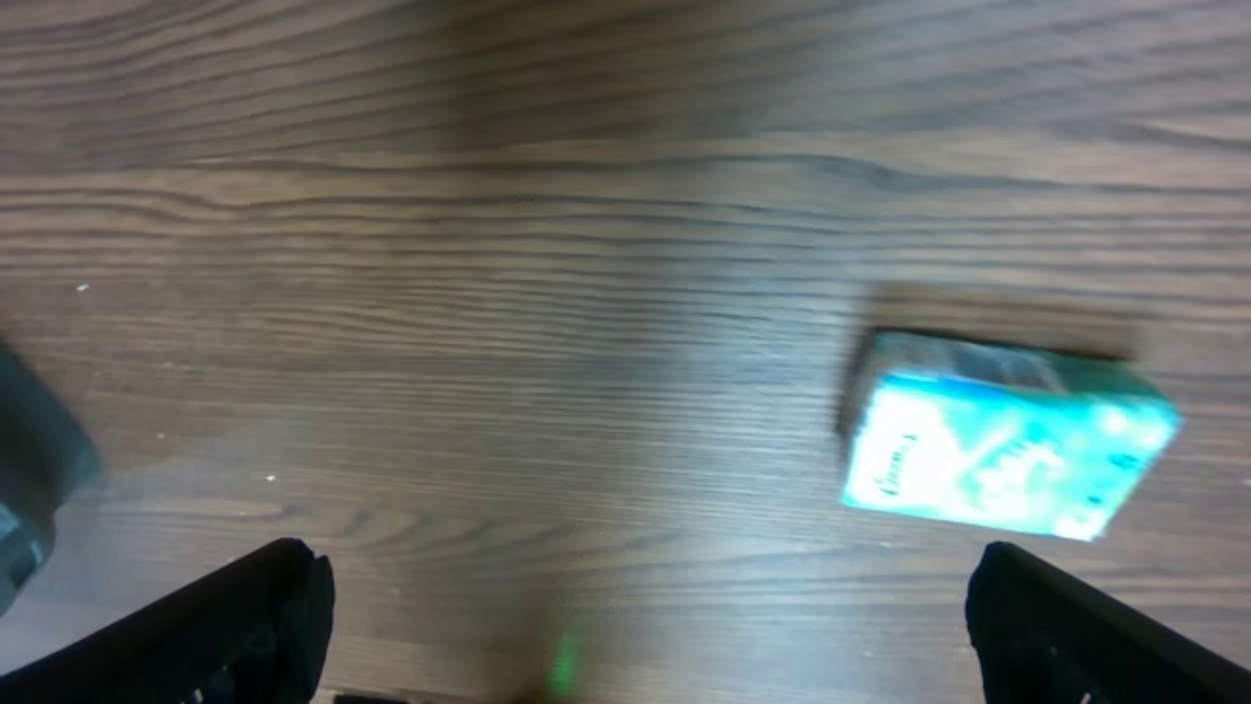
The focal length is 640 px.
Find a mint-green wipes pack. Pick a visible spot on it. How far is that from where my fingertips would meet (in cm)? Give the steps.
Where the fingertips would meet: pixel (621, 578), depth ≈ 9.5 cm
Mint-green wipes pack: pixel (1009, 439), depth ≈ 17.1 cm
Ahead = object depth - fingertip depth = 17.1 - 9.5 = 7.6 cm
Right of the fingertips ≈ 10.5 cm
Down from the fingertips ≈ -1.0 cm
Total distance = sqrt(ahead^2 + right^2 + down^2) = sqrt(7.6^2 + 10.5^2 + (-1.0)^2) = 13.0 cm
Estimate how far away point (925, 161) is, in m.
0.16
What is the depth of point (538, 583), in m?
0.30
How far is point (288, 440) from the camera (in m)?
0.27
